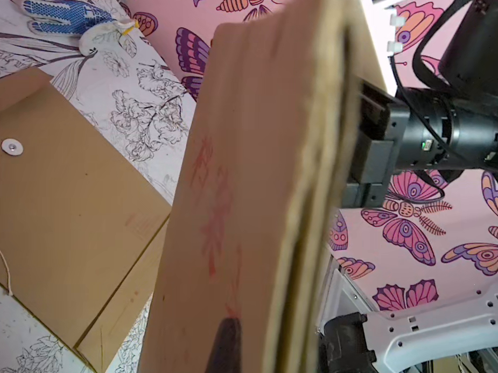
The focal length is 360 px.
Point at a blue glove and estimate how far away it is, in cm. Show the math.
Pixel: (57, 15)
Edge pixels: (19, 7), (96, 24)
Size in pixels = √((96 − 19)² + (24 − 7)²) = 79 px
Actual size ≈ 13.1 cm
Depth = focal length × actual size / size in pixels = 360 × 13.1 / 79 = 59.7 cm
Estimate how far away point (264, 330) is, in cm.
7.2
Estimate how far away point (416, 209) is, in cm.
74.0
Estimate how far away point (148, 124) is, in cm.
66.4
